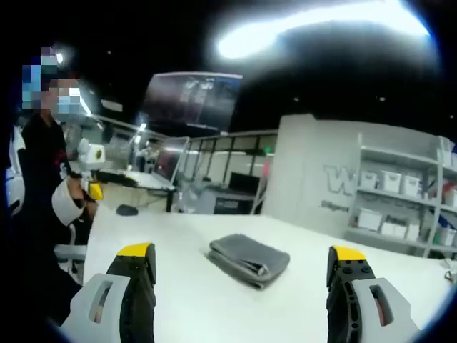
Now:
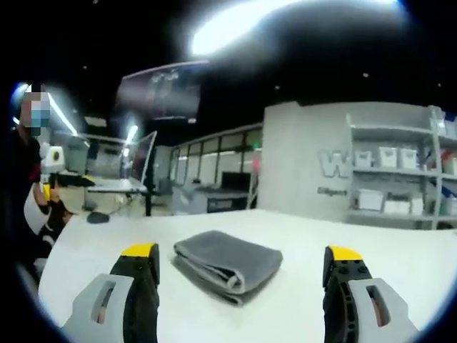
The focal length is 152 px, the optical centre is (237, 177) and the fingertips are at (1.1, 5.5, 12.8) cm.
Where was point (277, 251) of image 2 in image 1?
[286, 254]
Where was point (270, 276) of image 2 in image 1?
[280, 273]
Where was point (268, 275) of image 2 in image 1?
[279, 271]
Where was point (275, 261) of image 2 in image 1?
[284, 261]
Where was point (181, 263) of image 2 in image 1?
[216, 257]
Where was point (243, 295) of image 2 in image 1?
[264, 282]
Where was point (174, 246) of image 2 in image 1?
[210, 243]
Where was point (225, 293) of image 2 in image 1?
[252, 280]
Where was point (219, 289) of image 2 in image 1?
[248, 277]
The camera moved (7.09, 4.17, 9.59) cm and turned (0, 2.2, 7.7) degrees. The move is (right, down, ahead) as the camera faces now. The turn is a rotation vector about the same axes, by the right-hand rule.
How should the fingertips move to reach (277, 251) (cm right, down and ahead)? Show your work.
In image 1: (286, 254)
Lens distortion: too large to triangulate
Depth ~ 28.0 cm
Right of the camera ~ 8.2 cm
Down from the camera ~ 15.3 cm
From the fingertips = (right, down, depth) - fingertips = (8.2, 15.3, 28.0) - (1.1, 5.5, 12.8) = (7.1, 9.8, 15.2) cm
Would the fingertips close on that exact spot? no
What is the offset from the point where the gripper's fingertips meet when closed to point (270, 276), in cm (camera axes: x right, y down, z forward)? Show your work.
In image 1: (280, 273)
Lens distortion: too large to triangulate
Depth ~ 26.8 cm
Right of the camera ~ 6.9 cm
Down from the camera ~ 21.1 cm
From the fingertips = (right, down, depth) - fingertips = (6.9, 21.1, 26.8) - (1.1, 5.5, 12.8) = (5.8, 15.6, 14.0) cm
Would the fingertips close on that exact spot? no
